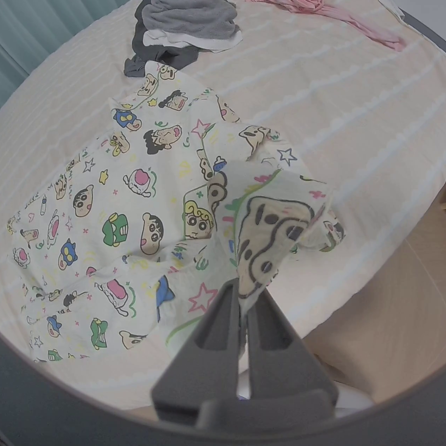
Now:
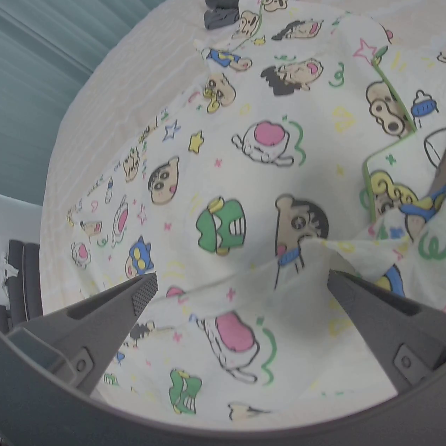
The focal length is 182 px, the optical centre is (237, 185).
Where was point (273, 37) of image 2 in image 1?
[160, 103]
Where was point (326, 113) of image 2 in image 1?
[174, 165]
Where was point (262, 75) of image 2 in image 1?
[144, 137]
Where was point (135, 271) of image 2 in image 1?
[65, 263]
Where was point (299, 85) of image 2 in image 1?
[164, 145]
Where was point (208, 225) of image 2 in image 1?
[109, 230]
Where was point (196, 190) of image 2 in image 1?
[103, 208]
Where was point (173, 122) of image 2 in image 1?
[90, 159]
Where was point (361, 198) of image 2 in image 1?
[182, 215]
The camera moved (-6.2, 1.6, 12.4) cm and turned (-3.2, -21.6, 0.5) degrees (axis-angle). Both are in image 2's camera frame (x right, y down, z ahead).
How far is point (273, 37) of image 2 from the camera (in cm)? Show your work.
Match in image 1: (160, 103)
Lens distortion: too large to triangulate
Depth ≈ 17.2 cm
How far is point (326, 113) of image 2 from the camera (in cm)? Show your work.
Match in image 1: (174, 165)
Lens distortion: too large to triangulate
Depth ≈ 13.1 cm
